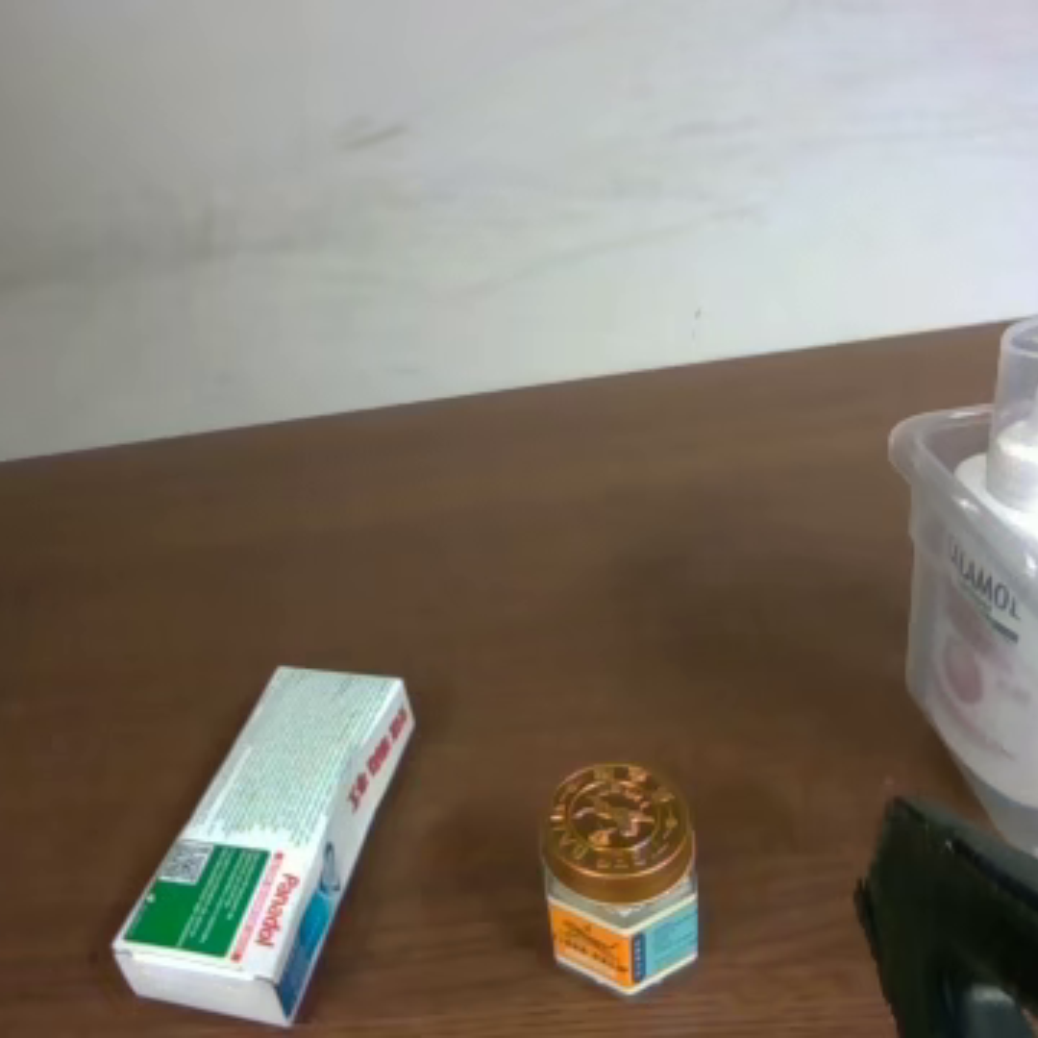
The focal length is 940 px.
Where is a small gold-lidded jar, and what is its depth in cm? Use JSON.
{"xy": [615, 831], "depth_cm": 23.8}
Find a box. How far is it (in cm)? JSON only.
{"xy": [220, 941], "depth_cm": 25.1}
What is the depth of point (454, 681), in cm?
37.6
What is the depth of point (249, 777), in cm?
30.0
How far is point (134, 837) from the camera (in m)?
0.330
